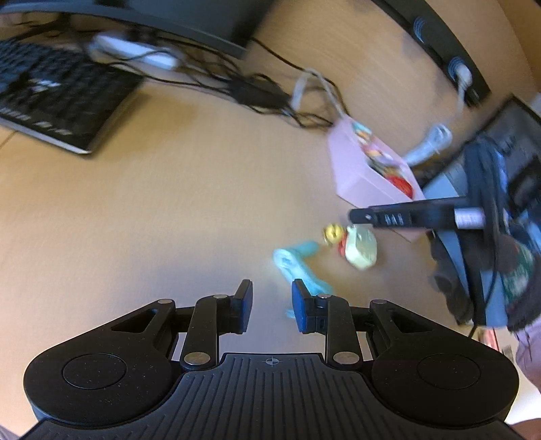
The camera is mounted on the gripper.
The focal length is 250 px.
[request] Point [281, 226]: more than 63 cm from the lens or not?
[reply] no
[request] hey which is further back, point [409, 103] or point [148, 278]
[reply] It would be point [409, 103].
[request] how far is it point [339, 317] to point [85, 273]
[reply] It's about 16.6 cm.
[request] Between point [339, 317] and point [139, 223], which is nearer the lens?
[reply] Closer: point [339, 317]
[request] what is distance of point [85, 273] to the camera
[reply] Roughly 13.9 cm from the viewpoint.
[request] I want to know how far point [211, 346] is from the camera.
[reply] Looks like 6.6 cm.
